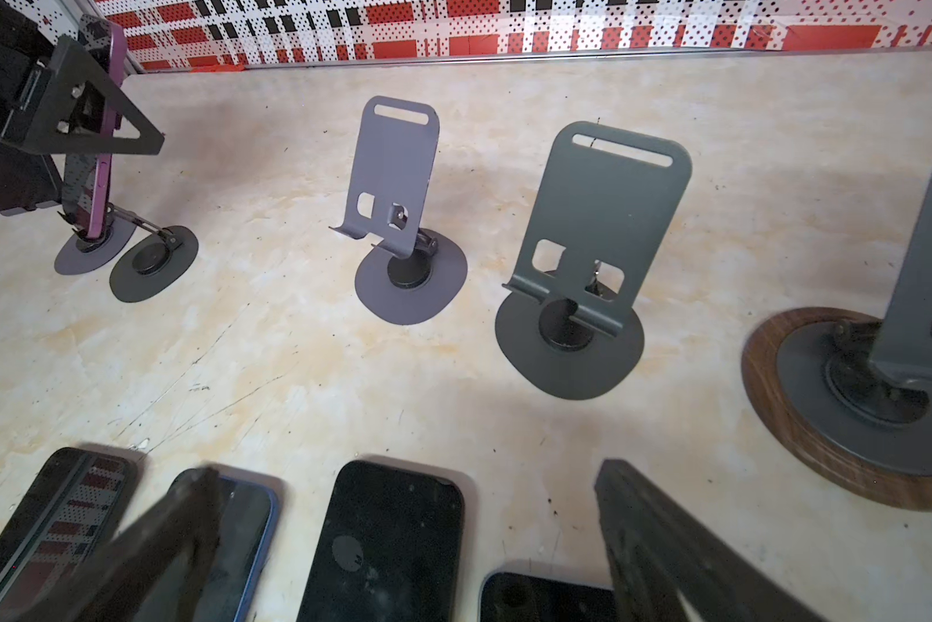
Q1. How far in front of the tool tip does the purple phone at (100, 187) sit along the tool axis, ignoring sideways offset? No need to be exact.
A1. 0.23m

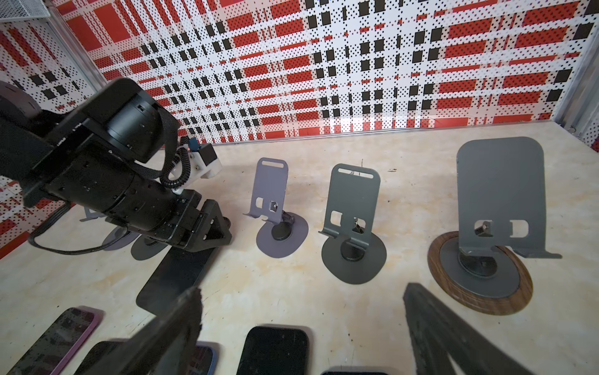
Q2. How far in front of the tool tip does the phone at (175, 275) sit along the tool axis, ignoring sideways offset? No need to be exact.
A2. 0.16m

